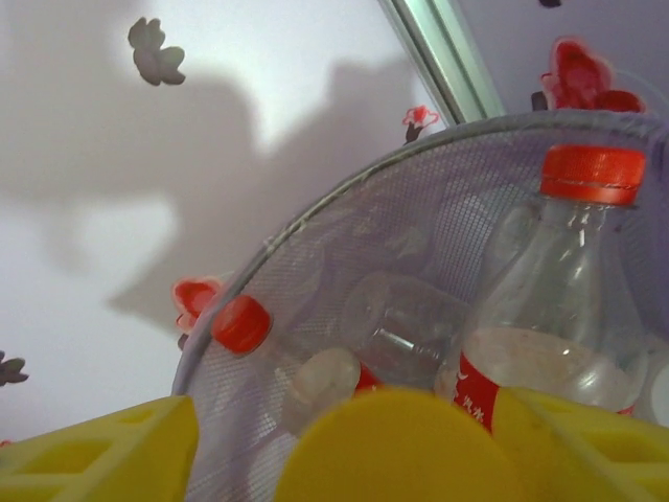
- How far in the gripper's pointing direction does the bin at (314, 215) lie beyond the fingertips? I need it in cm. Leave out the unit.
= 18.9
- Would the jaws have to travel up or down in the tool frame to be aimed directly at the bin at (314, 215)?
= down
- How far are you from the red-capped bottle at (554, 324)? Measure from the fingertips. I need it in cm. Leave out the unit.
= 9.0
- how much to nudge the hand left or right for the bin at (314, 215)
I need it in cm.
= left 1.8
